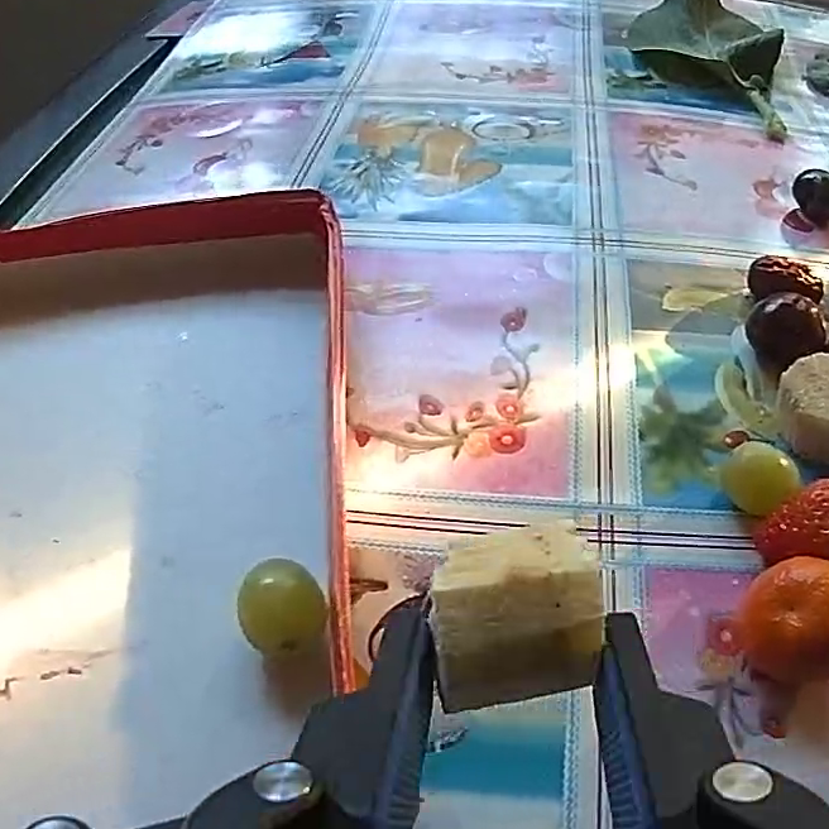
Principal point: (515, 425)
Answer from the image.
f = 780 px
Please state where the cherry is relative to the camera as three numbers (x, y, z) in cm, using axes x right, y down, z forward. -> [14.5, -11.2, 33.3]
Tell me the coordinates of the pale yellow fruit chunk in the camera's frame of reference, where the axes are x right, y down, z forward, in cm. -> [0.1, 2.7, 11.3]
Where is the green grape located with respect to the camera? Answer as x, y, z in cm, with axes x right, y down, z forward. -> [7.4, 1.1, 22.2]
